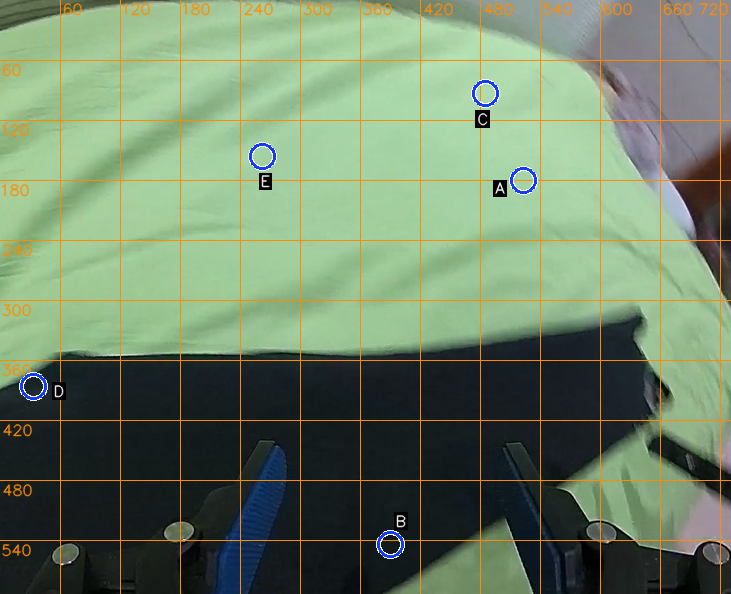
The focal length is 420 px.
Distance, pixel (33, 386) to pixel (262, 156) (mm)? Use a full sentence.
The estimated distance from pixel (262, 156) to pixel (33, 386) is 230 mm.
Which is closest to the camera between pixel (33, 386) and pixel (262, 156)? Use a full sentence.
Of pixel (33, 386) and pixel (262, 156), the one in front from the camera's view is pixel (33, 386).
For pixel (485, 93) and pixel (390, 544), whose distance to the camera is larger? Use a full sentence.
Between pixel (485, 93) and pixel (390, 544), the greater distance from the camera belongs to pixel (485, 93).
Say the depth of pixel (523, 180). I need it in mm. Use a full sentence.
Pixel (523, 180) sits 439 mm from the camera.
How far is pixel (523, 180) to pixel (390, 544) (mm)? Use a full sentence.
The vector from pixel (523, 180) to pixel (390, 544) has a length of 396 mm.
